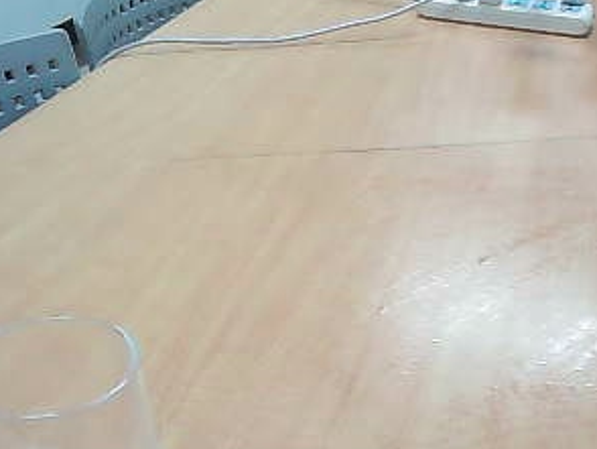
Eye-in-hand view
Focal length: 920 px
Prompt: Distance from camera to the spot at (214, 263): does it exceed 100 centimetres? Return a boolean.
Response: false

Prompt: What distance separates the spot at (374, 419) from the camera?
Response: 63.3 centimetres

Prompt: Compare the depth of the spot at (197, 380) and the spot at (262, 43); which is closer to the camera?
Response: the spot at (197, 380)

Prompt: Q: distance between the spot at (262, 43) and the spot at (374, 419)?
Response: 91.3 centimetres

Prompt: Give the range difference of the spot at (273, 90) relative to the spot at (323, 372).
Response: 56.4 centimetres

